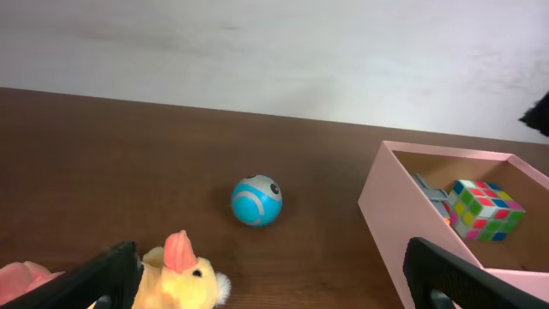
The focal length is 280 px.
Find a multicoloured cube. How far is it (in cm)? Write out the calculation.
Pixel: (486, 214)
Edges: (482, 239), (489, 183)
Span in pixels = √((489 − 482)² + (239 − 183)²) = 56 px
Actual span ≈ 7.4 cm
Depth = focal length × actual span / span in pixels = 280 × 7.4 / 56 = 37.0 cm
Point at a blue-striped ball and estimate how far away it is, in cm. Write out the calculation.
Pixel: (256, 202)
Edges: (256, 175), (256, 226)
Span in pixels = 226 − 175 = 51 px
Actual span ≈ 5.5 cm
Depth = focal length × actual span / span in pixels = 280 × 5.5 / 51 = 30.2 cm
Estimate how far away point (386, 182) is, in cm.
32.2
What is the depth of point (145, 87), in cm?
57.9
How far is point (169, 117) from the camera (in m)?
0.546
